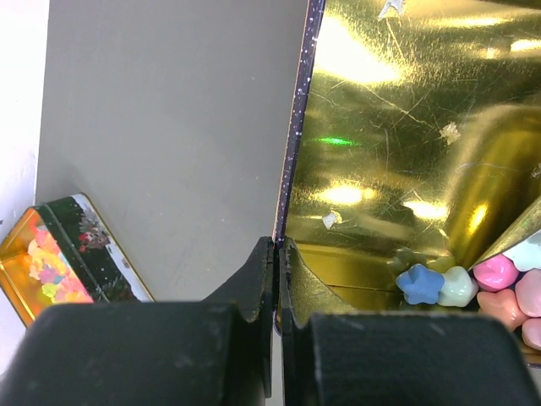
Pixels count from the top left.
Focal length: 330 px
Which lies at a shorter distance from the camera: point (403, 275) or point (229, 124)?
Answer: Point (403, 275)
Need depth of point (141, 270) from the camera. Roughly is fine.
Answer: 0.37 m
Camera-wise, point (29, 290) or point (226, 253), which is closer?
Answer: Point (226, 253)
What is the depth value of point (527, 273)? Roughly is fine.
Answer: 0.19 m
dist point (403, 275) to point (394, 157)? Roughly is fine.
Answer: 0.08 m
